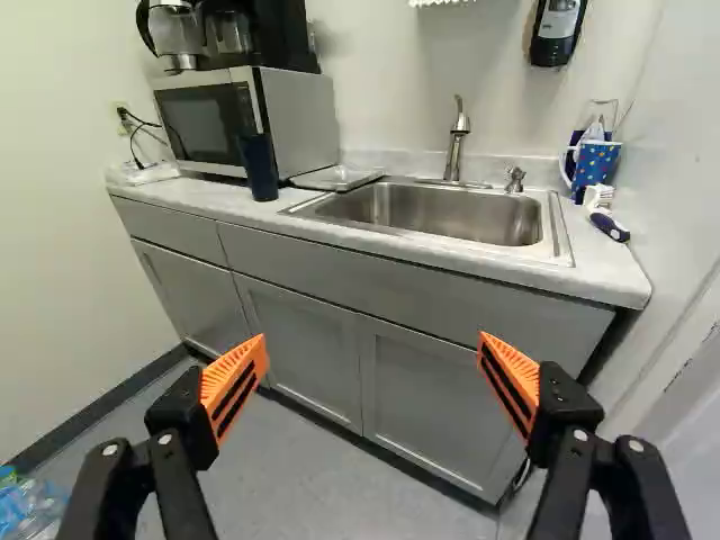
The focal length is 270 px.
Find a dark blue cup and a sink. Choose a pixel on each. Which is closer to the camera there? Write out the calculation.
Dark blue cup: pixel (258, 168), depth ≈ 71.8 cm
Sink: pixel (450, 214), depth ≈ 89.2 cm
Comparison: 71.8 < 89.2
Closer: dark blue cup
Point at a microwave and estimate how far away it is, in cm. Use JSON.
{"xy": [249, 119], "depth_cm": 76.7}
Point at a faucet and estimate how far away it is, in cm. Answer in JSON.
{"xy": [455, 140], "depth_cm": 82.8}
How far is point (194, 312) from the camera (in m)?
1.13
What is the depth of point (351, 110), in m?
1.05
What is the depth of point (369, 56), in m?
0.93
